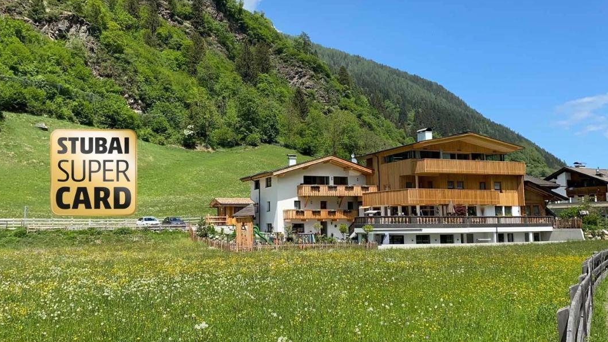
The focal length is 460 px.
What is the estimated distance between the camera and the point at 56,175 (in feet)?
33.9

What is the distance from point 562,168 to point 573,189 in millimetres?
3949

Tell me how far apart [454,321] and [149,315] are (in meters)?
7.24

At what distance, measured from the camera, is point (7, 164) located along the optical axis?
67.9 m

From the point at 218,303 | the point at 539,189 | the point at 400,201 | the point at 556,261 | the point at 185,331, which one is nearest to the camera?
the point at 185,331

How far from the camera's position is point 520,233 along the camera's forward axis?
4708 cm

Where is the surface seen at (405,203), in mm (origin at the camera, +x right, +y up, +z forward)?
(9374, -3003, 43264)

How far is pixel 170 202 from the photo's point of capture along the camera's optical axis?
67696 millimetres

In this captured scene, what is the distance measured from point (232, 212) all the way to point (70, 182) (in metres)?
47.2

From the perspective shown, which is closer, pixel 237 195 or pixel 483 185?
pixel 483 185

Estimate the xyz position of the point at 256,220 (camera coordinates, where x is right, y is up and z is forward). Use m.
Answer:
(-5.60, -5.82, 54.01)

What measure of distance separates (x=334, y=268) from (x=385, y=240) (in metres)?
19.6

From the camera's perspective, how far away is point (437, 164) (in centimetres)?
4542

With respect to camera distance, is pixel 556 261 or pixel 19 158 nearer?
pixel 556 261

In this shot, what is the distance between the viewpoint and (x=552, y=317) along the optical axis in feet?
36.9

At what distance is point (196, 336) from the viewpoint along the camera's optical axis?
30.2ft

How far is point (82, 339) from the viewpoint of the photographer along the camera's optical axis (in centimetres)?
887

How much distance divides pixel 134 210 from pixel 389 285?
925 cm

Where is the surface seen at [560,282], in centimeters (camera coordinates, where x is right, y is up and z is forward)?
(915, -398, 1691)

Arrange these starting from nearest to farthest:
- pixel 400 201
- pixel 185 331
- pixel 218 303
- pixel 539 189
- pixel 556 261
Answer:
pixel 185 331
pixel 218 303
pixel 556 261
pixel 400 201
pixel 539 189

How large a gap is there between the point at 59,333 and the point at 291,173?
1541 inches

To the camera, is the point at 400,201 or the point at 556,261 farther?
the point at 400,201

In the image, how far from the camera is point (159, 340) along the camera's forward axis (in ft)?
29.1
